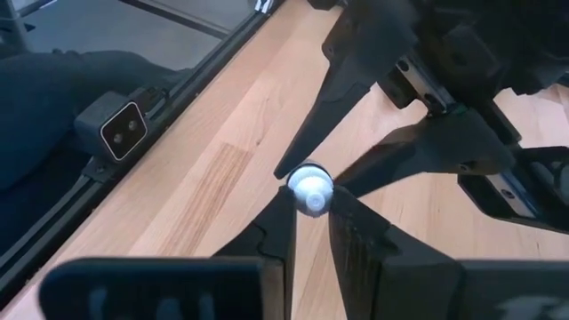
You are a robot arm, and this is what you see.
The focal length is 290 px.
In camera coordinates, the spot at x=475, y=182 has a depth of 154 mm.
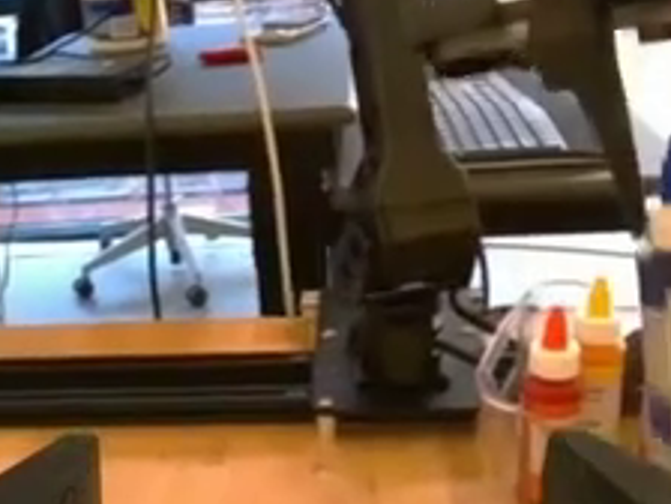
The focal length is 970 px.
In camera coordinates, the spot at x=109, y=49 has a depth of 1189 mm.
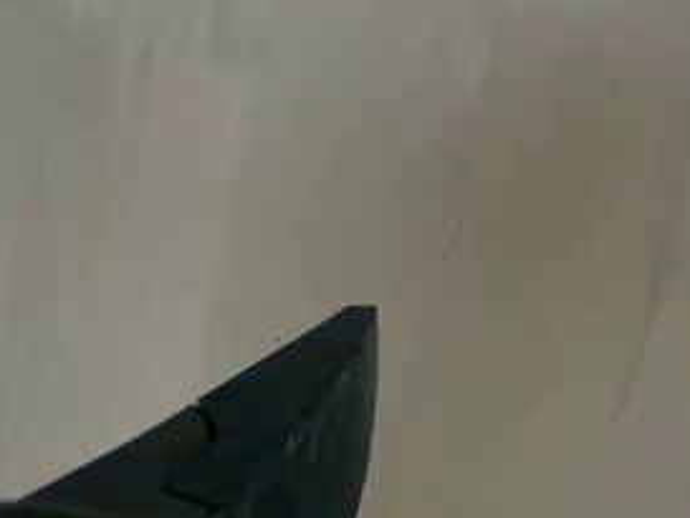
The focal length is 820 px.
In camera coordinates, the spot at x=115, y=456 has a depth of 69 mm.
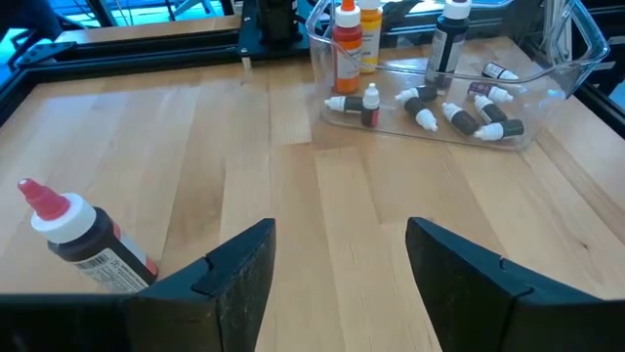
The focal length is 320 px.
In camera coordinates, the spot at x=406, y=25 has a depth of 442 mm.
